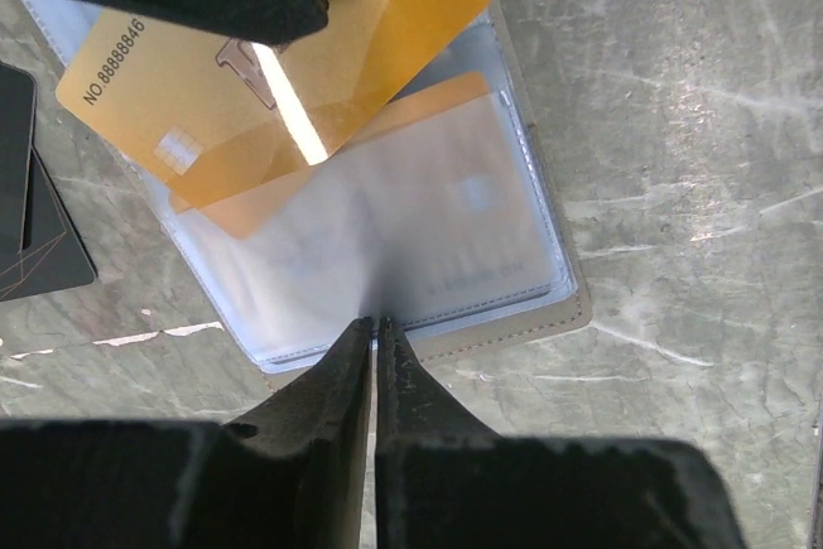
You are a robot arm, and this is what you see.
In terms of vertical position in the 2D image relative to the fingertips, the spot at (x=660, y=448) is further down.
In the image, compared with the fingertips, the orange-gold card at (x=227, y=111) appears higher.
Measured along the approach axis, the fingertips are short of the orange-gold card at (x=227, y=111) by 2 centimetres.
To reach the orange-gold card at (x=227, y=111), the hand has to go left.
